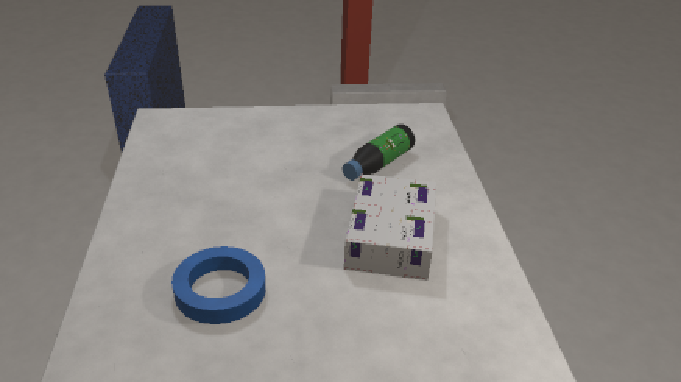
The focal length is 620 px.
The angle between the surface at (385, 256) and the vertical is 0 deg.
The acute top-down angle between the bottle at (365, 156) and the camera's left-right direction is 50 deg.
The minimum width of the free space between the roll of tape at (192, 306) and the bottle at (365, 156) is 23.7 centimetres.
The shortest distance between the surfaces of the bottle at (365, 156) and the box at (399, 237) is 3.5 centimetres.
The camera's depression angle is 35 deg.
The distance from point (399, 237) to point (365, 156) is 21.4 centimetres.
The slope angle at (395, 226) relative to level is 0 deg.
